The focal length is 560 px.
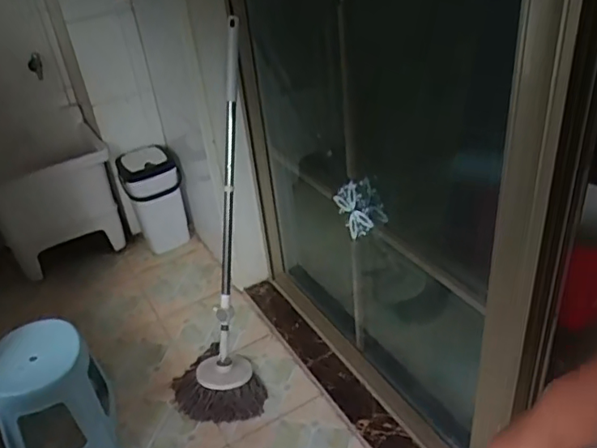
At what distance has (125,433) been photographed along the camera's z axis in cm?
151.6

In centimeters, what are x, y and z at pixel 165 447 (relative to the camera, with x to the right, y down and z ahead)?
(-34.7, 58.4, 146.8)

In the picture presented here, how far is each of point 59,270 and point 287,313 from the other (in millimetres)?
916

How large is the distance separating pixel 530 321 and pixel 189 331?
40.46 inches

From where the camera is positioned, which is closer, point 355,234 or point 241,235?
point 355,234

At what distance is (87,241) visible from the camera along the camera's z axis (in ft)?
6.974

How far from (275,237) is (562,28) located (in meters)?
1.383

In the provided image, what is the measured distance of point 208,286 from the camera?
2012 mm

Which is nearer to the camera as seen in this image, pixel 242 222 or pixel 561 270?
pixel 561 270

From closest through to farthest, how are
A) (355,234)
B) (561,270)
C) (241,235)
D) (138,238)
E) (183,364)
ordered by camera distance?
1. (561,270)
2. (355,234)
3. (183,364)
4. (241,235)
5. (138,238)

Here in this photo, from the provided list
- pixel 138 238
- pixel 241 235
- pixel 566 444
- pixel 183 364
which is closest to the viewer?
pixel 566 444

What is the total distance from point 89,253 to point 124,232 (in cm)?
15.1

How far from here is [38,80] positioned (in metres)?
2.099

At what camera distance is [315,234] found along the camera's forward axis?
182.6 centimetres

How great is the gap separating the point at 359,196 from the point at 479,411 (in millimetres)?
534

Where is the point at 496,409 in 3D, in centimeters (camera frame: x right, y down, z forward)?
(42.3, 39.7, 120.3)

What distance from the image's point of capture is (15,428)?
1292 millimetres

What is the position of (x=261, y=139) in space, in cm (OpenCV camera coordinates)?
(-11.0, -24.9, 165.5)

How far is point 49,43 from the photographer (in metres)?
2.040

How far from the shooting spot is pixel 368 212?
4.117 ft

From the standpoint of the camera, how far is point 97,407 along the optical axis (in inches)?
55.97

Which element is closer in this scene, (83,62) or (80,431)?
(80,431)

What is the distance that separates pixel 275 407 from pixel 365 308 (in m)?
0.419
